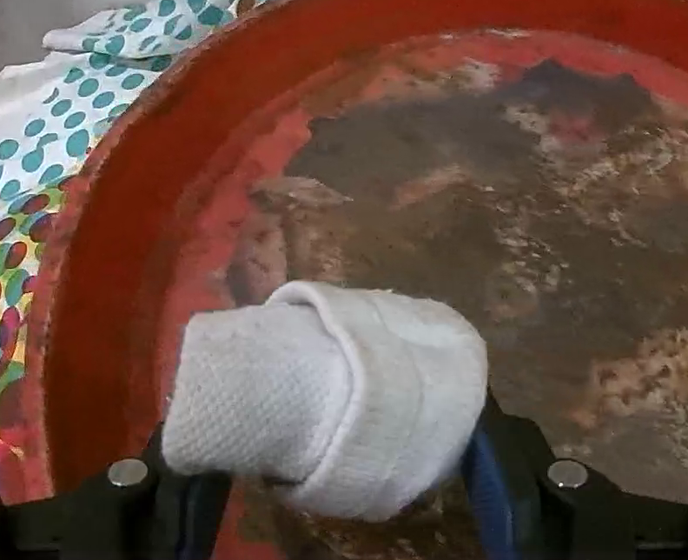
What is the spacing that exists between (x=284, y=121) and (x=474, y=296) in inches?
4.03

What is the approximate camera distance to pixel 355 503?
0.087 metres

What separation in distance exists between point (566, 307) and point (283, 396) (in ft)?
0.358

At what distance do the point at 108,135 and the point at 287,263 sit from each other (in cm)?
7.1

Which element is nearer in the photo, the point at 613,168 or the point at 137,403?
the point at 137,403

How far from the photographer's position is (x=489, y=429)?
9.1 centimetres

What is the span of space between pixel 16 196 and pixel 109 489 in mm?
359

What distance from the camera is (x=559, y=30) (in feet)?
0.731

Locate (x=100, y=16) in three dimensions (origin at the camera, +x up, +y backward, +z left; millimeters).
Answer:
(307, -533, 294)

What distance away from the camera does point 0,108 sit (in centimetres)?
44.8

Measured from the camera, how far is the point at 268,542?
0.413 feet

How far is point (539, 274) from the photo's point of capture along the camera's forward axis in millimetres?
162

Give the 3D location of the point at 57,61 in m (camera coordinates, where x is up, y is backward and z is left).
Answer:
(0.227, -0.479, 0.310)

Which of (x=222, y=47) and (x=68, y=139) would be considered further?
(x=68, y=139)

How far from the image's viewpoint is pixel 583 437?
5.29 inches

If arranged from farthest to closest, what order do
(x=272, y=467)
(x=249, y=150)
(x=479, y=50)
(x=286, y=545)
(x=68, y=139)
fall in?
1. (x=68, y=139)
2. (x=479, y=50)
3. (x=249, y=150)
4. (x=286, y=545)
5. (x=272, y=467)

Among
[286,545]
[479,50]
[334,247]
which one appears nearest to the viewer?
[286,545]

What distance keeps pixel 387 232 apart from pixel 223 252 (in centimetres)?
5.4

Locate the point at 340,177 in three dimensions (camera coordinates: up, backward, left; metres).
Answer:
(0.036, -0.187, 0.001)

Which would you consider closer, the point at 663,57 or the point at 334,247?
the point at 334,247

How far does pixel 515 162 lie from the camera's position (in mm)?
187

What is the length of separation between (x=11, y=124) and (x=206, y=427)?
512 millimetres

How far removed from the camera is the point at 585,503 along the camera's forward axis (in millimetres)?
69
